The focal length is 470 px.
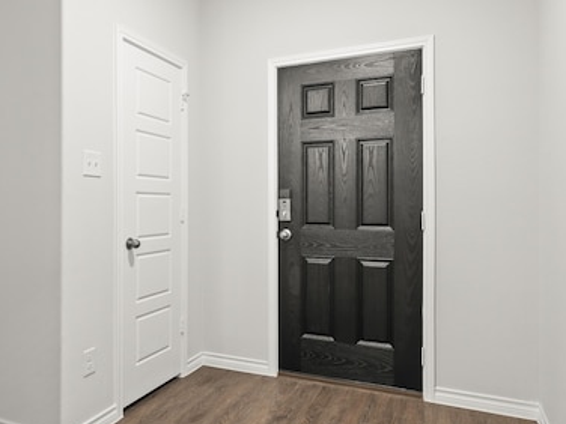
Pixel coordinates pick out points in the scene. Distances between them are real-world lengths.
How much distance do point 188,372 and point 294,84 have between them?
6.85 ft

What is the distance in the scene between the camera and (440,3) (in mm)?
2848

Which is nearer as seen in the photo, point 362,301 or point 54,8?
point 54,8

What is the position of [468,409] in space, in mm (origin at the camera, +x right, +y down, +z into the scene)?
(1039, 1121, 2773)

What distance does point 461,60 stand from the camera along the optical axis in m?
2.81

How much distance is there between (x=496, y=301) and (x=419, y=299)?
0.40 metres

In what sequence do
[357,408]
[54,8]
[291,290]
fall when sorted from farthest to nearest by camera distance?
[291,290]
[357,408]
[54,8]

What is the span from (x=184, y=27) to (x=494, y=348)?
110 inches

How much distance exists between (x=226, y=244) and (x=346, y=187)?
0.94 metres

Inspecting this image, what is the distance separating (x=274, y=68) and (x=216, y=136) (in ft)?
2.05

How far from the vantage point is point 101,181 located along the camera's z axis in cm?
237

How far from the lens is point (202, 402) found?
2.73 meters

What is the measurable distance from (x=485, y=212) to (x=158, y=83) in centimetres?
209

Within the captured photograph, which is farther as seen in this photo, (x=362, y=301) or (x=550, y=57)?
(x=362, y=301)

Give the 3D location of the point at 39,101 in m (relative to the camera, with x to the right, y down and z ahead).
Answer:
(-1.17, -0.53, 2.15)

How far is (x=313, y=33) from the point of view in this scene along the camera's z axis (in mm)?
3106

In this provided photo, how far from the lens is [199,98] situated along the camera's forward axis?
3.37 meters

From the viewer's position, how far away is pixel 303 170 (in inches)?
124

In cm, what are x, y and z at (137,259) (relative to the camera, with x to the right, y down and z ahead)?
(-86, 28, 270)

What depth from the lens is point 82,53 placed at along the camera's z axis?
2.24m

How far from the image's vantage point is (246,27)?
3.28 metres

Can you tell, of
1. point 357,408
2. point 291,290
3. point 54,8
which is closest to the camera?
point 54,8
